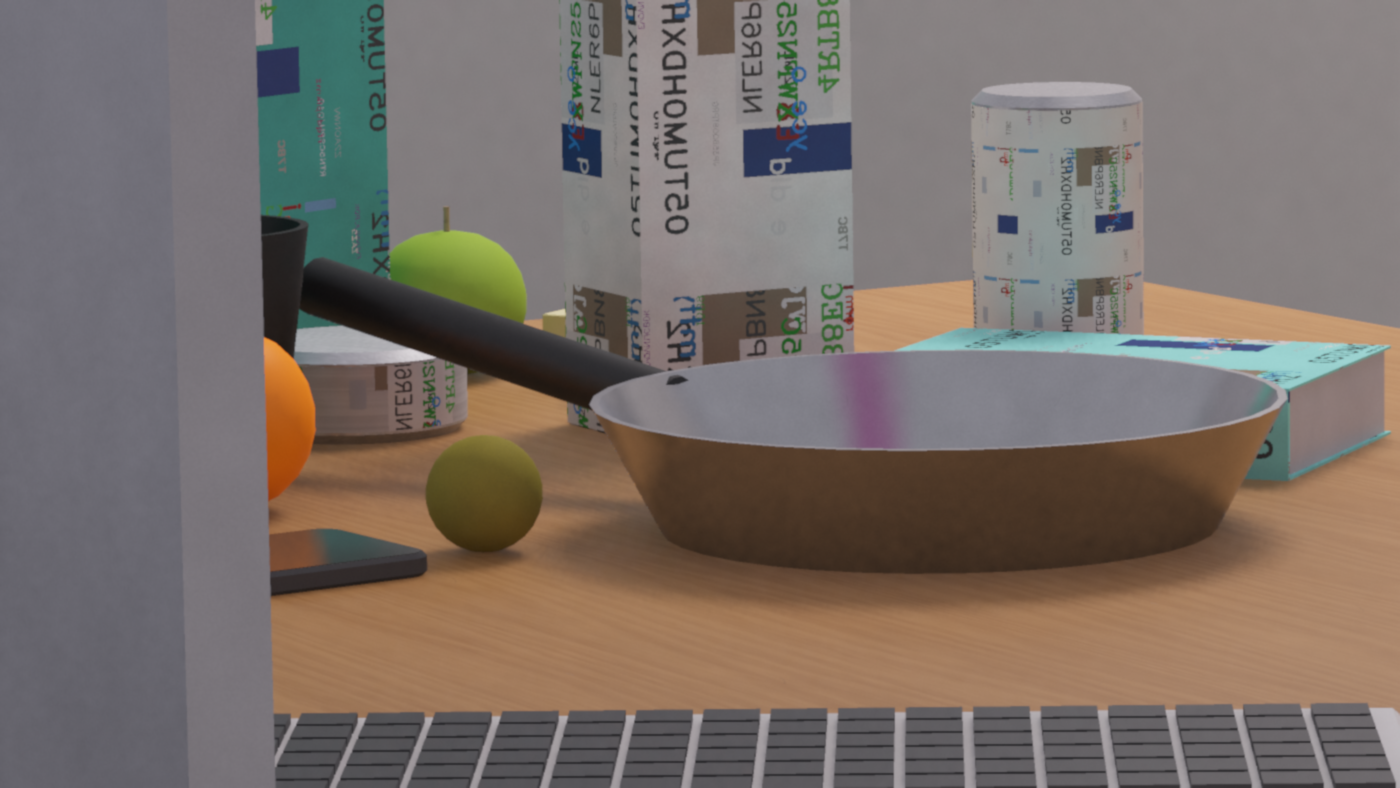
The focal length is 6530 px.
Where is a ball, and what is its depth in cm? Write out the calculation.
Location: (484, 493)
Edges: (426, 493), (542, 493)
Size in the image = 542 - 426 = 116 px
Real size ≈ 3.9 cm
Distance from the camera = focal length · real size / size in the image = 6530 · 3.9 / 116 = 219.5 cm
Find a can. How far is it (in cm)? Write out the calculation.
Location: (1058, 208)
Edges: (1056, 82), (1058, 331)
Size in the image = √((1058 - 1056)² + (331 - 82)²) = 249 px
Real size ≈ 9.7 cm
Distance from the camera = focal length · real size / size in the image = 6530 · 9.7 / 249 = 254.4 cm
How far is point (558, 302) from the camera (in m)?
6.163
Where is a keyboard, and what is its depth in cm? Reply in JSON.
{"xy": [849, 748], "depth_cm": 178.6}
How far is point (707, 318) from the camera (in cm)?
245.7
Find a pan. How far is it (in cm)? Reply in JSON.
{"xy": [875, 410], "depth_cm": 235.4}
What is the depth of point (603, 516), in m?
2.288
